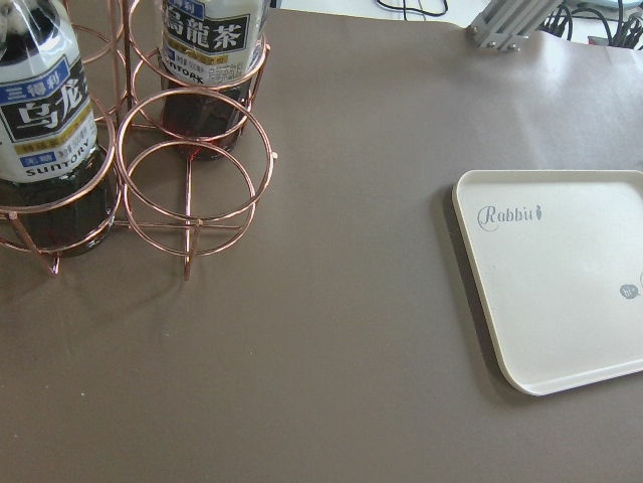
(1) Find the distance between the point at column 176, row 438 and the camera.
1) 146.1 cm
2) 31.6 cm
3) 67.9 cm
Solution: 2)
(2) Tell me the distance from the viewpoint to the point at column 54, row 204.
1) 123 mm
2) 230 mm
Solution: 2)
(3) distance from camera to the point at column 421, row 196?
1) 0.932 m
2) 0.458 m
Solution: 2)
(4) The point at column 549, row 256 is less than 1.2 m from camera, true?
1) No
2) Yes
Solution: 2)
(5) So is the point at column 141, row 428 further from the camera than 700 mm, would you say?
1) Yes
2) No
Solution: 2)
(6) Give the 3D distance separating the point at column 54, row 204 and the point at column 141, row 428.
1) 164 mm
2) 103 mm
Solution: 1)
